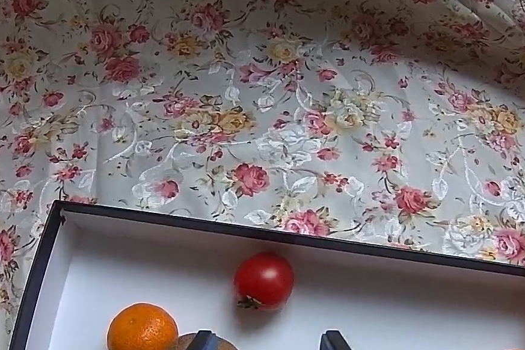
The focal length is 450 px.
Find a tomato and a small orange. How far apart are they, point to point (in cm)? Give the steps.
Tomato: pixel (264, 277), depth ≈ 24.3 cm
Small orange: pixel (144, 332), depth ≈ 22.6 cm
Gap in the image plane ≈ 6.9 cm
Depth gap = 24.3 - 22.6 = 1.7 cm
Total distance = sqrt(gap in the image plane^2 + depth gap^2) = sqrt(6.9^2 + 1.7^2) = 7.1 cm
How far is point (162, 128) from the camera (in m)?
0.324
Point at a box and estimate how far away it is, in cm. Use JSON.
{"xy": [441, 313], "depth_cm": 26.1}
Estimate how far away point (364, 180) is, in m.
0.303
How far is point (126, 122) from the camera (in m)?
0.324
